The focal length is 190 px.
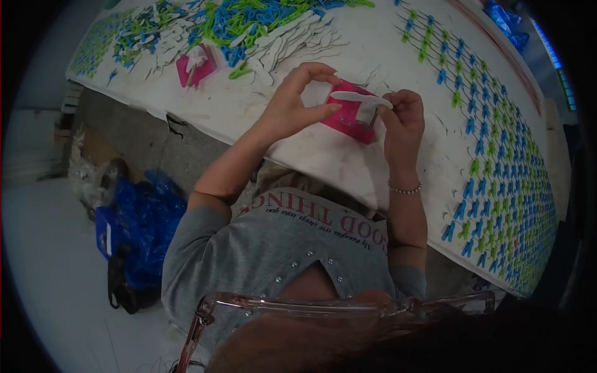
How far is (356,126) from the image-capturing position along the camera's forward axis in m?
0.337

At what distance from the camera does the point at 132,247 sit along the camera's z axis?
1026mm

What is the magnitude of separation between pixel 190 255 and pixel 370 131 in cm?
36.5

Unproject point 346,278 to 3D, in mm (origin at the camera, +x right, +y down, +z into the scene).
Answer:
(64, 107, 213)

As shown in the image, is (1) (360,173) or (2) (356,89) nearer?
(2) (356,89)

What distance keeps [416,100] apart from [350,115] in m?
0.139

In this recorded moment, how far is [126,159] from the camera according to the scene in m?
1.239

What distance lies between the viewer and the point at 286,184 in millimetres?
462

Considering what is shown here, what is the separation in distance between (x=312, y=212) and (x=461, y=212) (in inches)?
15.87

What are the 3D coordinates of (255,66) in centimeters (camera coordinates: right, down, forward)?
(-8.6, -27.8, 35.2)

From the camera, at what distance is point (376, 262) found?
0.247 meters

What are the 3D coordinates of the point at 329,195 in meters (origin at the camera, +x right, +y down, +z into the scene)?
(0.084, 0.009, 0.462)

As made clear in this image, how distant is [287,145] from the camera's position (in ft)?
1.247

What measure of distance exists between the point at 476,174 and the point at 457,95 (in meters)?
0.209

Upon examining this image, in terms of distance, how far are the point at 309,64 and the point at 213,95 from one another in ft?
0.906

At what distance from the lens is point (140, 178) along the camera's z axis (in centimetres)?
116.7

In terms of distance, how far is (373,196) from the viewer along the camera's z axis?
37.5 cm

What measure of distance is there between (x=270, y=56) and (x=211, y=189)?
0.303 m

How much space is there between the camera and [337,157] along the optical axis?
0.375 m
